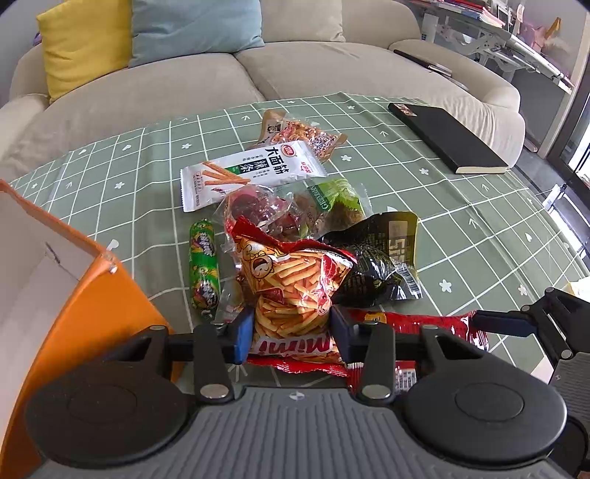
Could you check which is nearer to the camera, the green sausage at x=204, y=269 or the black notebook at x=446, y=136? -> The green sausage
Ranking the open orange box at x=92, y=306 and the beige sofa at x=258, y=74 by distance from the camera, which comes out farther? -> The beige sofa
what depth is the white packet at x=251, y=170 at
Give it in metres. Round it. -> Approximately 0.25 m
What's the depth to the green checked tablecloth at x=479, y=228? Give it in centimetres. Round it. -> Approximately 27 cm
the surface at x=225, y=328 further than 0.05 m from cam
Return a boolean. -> True
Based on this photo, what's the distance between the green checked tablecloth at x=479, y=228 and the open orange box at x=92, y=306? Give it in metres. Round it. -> Approximately 0.35 m
